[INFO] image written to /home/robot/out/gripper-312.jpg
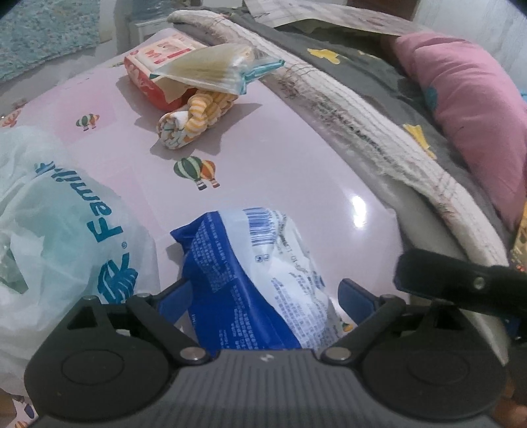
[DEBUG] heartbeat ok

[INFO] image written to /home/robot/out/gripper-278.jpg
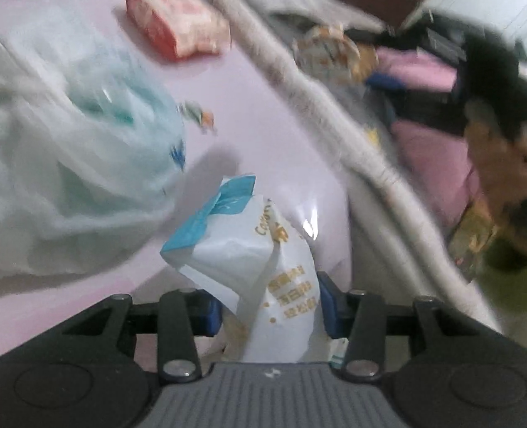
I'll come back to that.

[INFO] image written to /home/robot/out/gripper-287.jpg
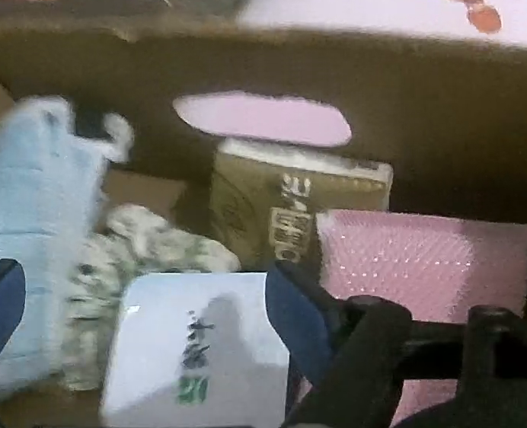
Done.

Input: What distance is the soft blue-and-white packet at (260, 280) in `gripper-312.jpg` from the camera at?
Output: The camera is 13.6 cm from the soft blue-and-white packet at (260, 280) in `gripper-312.jpg`.
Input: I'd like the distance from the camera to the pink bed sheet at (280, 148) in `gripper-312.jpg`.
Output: Approximately 25.7 cm.
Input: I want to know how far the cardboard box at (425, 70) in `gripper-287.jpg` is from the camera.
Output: Close to 19.2 cm.
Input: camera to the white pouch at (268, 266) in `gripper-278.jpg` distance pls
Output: About 11.4 cm.
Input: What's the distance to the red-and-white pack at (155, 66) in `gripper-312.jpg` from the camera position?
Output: 25.8 cm or so.
